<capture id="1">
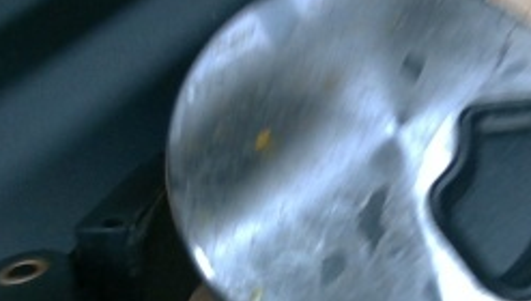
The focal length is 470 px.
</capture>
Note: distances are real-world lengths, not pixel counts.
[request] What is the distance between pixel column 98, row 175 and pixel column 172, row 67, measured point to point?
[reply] about 2.0 in
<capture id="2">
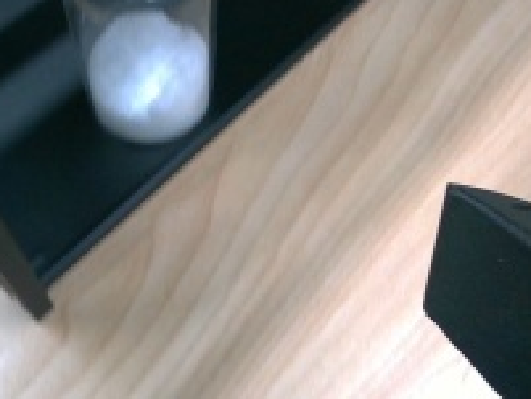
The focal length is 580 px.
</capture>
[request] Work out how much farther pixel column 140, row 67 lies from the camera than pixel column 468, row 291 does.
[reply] about 5.5 in
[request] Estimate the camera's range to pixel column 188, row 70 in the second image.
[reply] about 9.9 in
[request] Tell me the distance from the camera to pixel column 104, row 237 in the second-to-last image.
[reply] about 3.0 in
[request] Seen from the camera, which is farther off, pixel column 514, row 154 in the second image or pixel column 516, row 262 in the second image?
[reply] pixel column 514, row 154 in the second image
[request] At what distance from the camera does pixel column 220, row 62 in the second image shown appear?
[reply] about 12.0 in
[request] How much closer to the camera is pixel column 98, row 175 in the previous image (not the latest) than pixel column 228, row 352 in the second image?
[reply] 2.4 in
